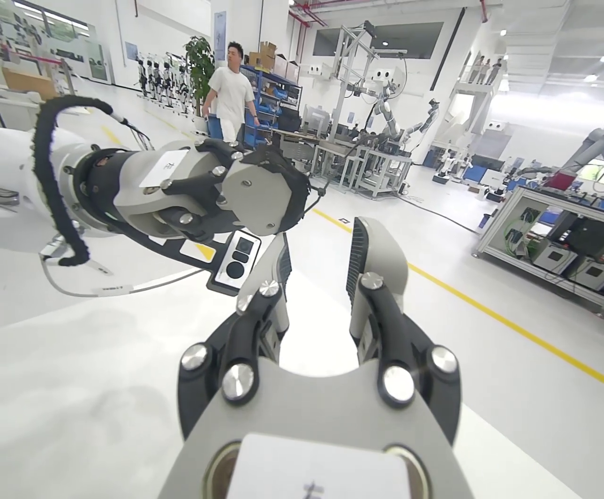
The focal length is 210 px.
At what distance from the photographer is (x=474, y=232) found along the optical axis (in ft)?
11.32

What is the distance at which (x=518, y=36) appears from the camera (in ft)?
13.47

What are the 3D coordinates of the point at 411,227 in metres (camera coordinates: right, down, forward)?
(1.327, -0.086, 3.039)

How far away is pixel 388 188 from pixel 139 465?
428.6 cm

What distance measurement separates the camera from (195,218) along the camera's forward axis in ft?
0.42

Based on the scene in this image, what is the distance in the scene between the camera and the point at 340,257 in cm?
196.0

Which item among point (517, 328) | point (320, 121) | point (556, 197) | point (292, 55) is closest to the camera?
point (517, 328)

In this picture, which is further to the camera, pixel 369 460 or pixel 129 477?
pixel 129 477

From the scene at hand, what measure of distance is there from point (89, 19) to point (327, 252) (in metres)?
7.25

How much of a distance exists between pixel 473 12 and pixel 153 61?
730.7 centimetres

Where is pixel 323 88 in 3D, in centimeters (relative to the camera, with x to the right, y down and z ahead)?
(9.3, -354.2, 511.5)

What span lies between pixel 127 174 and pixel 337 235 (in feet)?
7.25

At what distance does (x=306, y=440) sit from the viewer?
4.9cm

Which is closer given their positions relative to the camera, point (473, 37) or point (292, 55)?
point (473, 37)

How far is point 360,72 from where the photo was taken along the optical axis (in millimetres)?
4072

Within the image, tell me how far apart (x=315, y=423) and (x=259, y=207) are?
112mm

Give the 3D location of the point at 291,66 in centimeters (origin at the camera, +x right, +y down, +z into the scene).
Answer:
(-60.9, -353.4, 444.7)

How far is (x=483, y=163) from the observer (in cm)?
558.0

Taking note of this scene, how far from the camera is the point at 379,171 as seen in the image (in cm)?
392.3

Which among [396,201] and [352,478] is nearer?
[352,478]

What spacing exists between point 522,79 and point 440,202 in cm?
337.2

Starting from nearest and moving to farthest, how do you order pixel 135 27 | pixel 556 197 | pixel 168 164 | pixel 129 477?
pixel 168 164 → pixel 129 477 → pixel 556 197 → pixel 135 27

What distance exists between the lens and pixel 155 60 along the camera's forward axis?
16.939 ft
